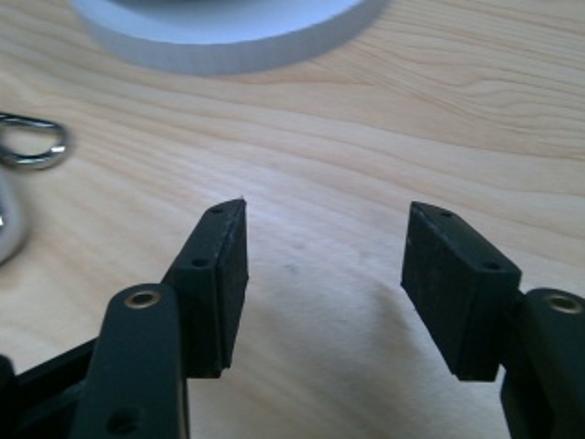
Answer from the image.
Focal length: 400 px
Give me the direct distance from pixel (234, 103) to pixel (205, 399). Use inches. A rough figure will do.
4 inches
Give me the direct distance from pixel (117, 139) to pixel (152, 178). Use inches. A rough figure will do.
1 inch
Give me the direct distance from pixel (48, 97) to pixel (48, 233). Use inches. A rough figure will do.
3 inches
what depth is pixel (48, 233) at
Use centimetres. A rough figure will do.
13 centimetres
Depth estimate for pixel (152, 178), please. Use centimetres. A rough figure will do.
14 centimetres
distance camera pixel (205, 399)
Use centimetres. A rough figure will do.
11 centimetres
